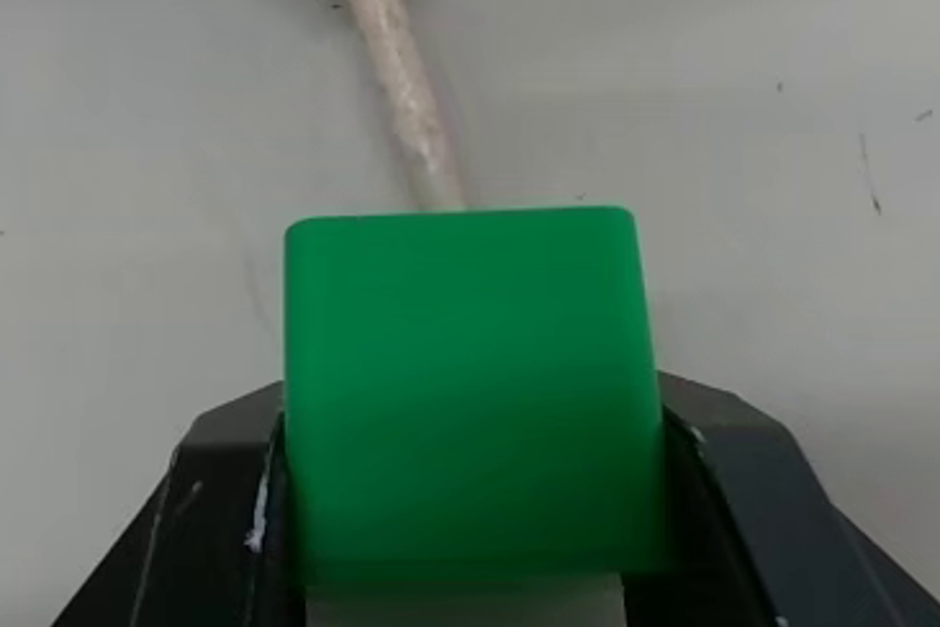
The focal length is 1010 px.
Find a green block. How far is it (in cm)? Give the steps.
Pixel: (473, 391)
Opposite edges: (285, 404), (659, 389)
Apparent size = √((659 − 285)² + (404 − 389)²) = 374 px
True size ≈ 2.8 cm
Distance from the camera = focal length × true size / apparent size = 1010 × 2.8 / 374 = 7.6 cm
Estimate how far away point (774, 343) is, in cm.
10.1
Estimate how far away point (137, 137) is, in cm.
11.1
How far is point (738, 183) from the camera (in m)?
0.108
